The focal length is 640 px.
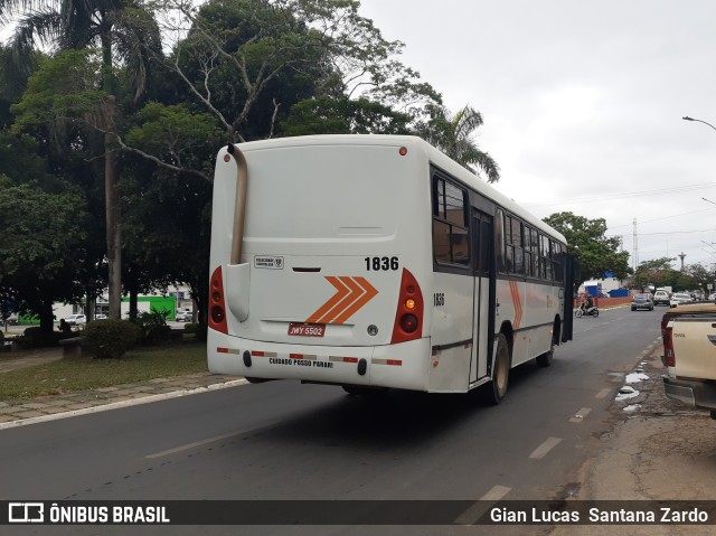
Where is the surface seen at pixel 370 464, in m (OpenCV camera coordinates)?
(0.13, 1.95, 6.34)

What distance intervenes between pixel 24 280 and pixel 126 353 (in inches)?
260

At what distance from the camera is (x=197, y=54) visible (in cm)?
2000

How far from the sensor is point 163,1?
19.0 m

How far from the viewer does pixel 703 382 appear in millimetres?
5836

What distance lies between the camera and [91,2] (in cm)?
1945

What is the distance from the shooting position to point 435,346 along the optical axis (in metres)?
6.80

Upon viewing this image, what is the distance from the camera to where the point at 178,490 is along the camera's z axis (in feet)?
17.9

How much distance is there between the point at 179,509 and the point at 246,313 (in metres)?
2.57

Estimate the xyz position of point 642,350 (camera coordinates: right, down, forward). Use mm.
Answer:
(8402, 2443, 18938)

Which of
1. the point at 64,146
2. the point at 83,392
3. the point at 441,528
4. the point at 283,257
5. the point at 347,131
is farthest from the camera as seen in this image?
the point at 64,146

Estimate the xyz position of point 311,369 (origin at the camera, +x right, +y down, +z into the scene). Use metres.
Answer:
(-0.49, 1.08, 6.81)

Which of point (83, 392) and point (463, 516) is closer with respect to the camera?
point (463, 516)

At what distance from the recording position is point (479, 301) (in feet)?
27.2

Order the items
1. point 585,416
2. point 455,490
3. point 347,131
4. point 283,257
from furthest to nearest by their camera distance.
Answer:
point 347,131, point 585,416, point 283,257, point 455,490

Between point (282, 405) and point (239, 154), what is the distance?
160 inches

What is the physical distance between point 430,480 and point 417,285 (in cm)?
190

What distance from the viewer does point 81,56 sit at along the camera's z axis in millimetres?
17250

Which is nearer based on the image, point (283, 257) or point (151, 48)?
point (283, 257)

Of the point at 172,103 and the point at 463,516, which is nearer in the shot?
the point at 463,516

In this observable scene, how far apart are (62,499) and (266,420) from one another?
3425 millimetres

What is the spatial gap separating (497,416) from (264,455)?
3.68 metres

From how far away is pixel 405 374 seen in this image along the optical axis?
21.3 ft
